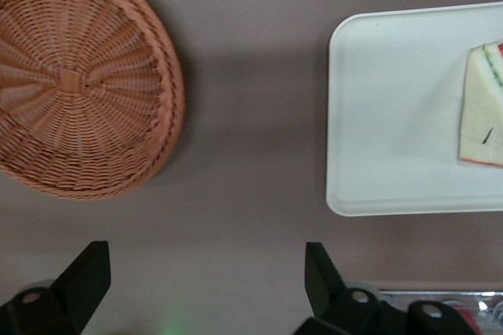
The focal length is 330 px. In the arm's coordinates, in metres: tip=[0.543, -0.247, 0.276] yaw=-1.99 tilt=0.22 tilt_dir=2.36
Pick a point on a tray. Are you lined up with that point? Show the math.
Tray: at (397, 62)
Going straight down, the gripper lands at: (241, 101)
Gap right in the picture ≈ 0.182 m
Gap up in the picture ≈ 0.049 m
Picture right, in the arm's axes = (cos(yaw), sin(yaw)) = (cos(-1.99), sin(-1.99)) = (-0.407, -0.913)
Picture up, in the arm's axes = (-sin(yaw), cos(yaw)) = (0.913, -0.407)
Move = gap right * picture right + gap up * picture up = 0.182 * (-0.407, -0.913) + 0.049 * (0.913, -0.407) = (-0.029, -0.186) m
New position = tip + move = (0.543, -0.247) + (-0.029, -0.186) = (0.514, -0.433) m
Length of the move = sqrt((-0.029)^2 + (-0.186)^2) = 0.188 m
Lined up (within 0.02 m)? 0.188 >= 0.02, so no
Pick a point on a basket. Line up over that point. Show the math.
Basket: at (71, 102)
Going straight down, the gripper lands at: (241, 101)
Gap right in the picture ≈ -0.214 m
Gap up in the picture ≈ 0.000 m
Picture right, in the arm's axes = (cos(yaw), sin(yaw)) = (cos(-1.99), sin(-1.99)) = (-0.407, -0.913)
Picture up, in the arm's axes = (-sin(yaw), cos(yaw)) = (0.913, -0.407)
Move = gap right * picture right + gap up * picture up = -0.214 * (-0.407, -0.913) + 0.000 * (0.913, -0.407) = (0.087, 0.195) m
New position = tip + move = (0.543, -0.247) + (0.087, 0.195) = (0.630, -0.052) m
Length of the move = sqrt(0.087^2 + 0.195^2) = 0.214 m
Lined up already (within 0.02 m)? 0.214 >= 0.02, so no
